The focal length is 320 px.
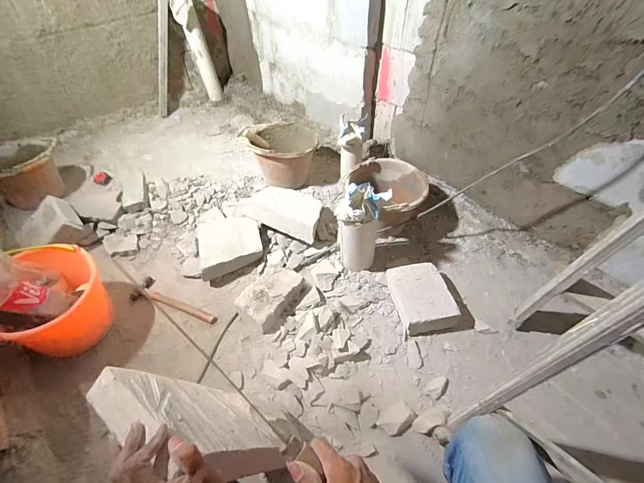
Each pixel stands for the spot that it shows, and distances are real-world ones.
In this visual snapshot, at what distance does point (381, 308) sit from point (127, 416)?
2.373 feet

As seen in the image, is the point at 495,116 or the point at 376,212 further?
the point at 495,116

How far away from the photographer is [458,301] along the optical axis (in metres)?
1.003

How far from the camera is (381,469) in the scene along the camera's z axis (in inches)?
28.57

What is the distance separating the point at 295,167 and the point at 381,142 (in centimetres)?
44.4

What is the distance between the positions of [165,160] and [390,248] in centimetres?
112.4

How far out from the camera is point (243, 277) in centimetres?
109.2

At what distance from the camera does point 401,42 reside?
3.713 ft

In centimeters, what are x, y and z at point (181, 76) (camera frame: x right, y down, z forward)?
(-79.9, -93.8, 181.3)

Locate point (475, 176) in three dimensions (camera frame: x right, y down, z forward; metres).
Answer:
(0.570, -0.241, 1.190)

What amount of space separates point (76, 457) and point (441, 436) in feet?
2.809

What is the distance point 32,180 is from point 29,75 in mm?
567

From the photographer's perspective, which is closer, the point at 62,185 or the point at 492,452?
the point at 492,452

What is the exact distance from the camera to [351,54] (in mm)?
1216

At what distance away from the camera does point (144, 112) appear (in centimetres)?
182.1

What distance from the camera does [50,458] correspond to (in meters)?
0.736

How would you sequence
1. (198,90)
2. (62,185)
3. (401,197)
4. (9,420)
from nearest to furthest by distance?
(9,420) → (401,197) → (62,185) → (198,90)

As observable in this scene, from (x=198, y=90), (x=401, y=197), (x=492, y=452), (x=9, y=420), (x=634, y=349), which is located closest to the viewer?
(x=492, y=452)

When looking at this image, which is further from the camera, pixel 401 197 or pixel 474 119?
pixel 401 197

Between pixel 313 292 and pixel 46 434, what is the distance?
74.9 centimetres

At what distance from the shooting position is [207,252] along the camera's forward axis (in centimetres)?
104.0

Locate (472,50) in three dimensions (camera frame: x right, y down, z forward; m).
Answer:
(0.458, -0.582, 0.973)

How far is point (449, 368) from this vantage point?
2.848 ft
